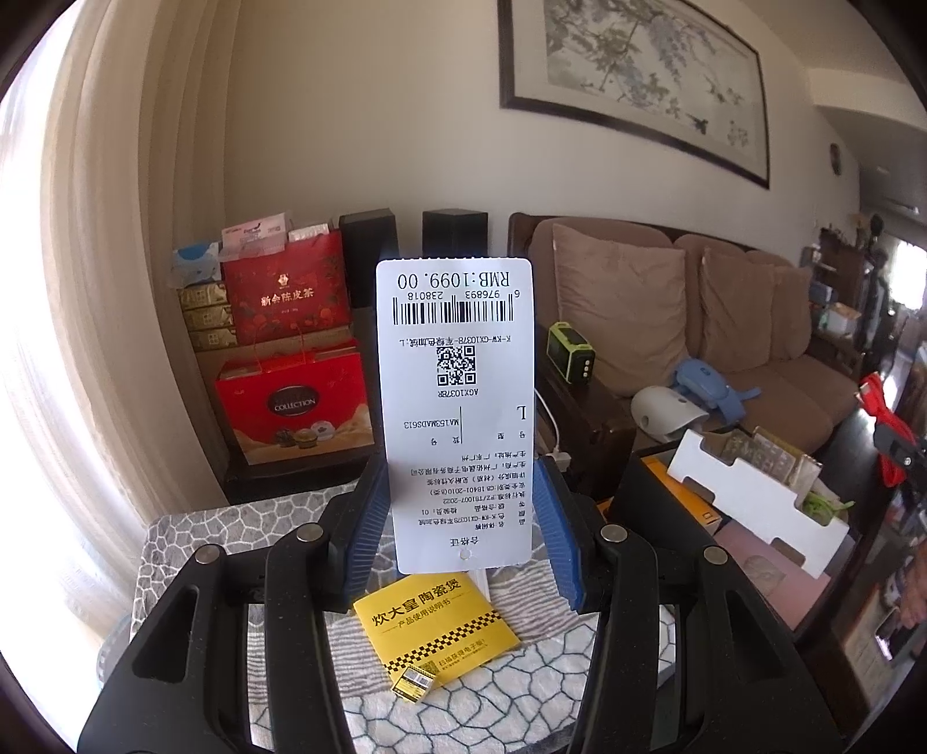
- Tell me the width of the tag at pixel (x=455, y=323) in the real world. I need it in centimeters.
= 4.8
